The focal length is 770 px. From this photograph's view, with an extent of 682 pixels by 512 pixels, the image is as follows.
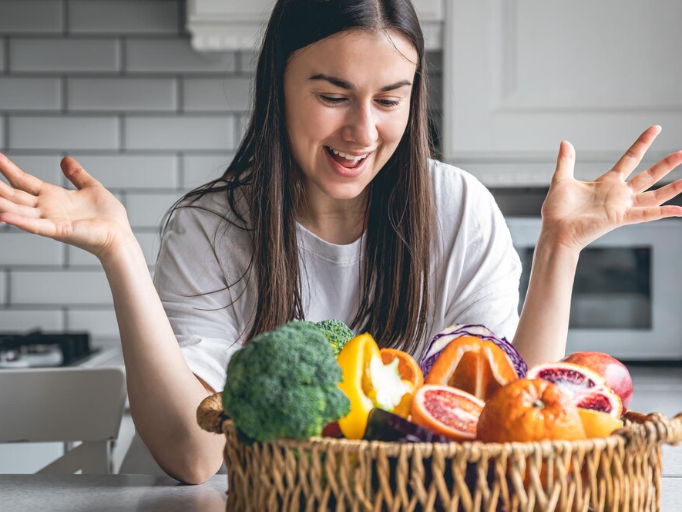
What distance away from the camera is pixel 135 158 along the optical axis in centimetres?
224

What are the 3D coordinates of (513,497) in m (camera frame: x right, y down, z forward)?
(0.11, 0.16, 0.50)

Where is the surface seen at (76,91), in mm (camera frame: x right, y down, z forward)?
(-770, -479, 2232)

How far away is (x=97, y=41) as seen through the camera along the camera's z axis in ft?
7.29

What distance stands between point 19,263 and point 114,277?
1581mm

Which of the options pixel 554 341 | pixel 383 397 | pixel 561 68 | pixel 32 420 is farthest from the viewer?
pixel 561 68

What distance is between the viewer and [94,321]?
7.34 feet

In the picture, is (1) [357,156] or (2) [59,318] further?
(2) [59,318]

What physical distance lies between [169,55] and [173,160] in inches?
11.9

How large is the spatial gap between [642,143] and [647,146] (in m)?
0.01

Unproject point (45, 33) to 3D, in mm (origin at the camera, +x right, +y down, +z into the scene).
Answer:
(-855, -644, 2218)

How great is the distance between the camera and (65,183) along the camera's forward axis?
222cm

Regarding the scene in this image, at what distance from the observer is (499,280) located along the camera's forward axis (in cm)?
117

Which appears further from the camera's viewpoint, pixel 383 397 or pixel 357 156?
pixel 357 156

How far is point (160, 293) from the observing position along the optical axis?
1.13 meters

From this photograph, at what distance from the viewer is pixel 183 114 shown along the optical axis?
224 cm

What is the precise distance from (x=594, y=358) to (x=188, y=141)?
177 centimetres

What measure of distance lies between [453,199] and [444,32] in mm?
865

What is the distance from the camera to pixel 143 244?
7.32ft

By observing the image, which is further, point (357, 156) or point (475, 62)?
point (475, 62)

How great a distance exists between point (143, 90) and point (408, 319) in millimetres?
1396

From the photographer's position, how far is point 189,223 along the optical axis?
45.9 inches

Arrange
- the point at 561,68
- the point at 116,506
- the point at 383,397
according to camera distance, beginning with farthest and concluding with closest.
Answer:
the point at 561,68 → the point at 116,506 → the point at 383,397
